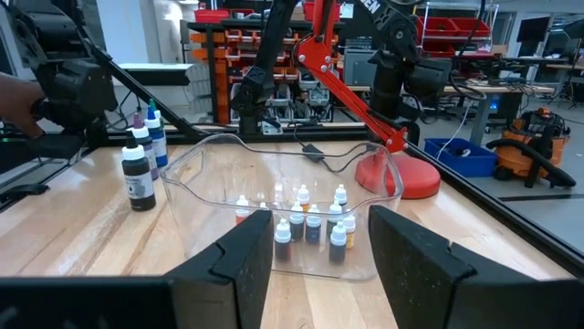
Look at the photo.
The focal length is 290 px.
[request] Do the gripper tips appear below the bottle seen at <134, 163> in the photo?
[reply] Yes.
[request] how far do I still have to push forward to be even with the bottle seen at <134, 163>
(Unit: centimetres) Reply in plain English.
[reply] Along where the gripper points, the separation between its tips and the bottle seen at <134, 163> is 29.6 cm.
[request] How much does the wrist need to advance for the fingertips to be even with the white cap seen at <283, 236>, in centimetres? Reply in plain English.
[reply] Only counting the approach direction, the white cap seen at <283, 236> is forward of the fingertip plane by 16.1 cm.
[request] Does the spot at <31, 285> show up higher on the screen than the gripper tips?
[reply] No.
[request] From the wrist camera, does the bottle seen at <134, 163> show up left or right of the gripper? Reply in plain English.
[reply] Horizontally, the bottle seen at <134, 163> is offset from the gripper to the left.
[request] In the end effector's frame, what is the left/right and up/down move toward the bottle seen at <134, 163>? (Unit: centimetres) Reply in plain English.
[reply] The in-plane displacement from the gripper axis to the bottle seen at <134, 163> amounts to 23.8 cm to the left and 8.7 cm down.
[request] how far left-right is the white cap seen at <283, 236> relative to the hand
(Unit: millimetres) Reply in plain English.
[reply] Measured sideways from the fingers, the position of the white cap seen at <283, 236> is 21 mm to the left.
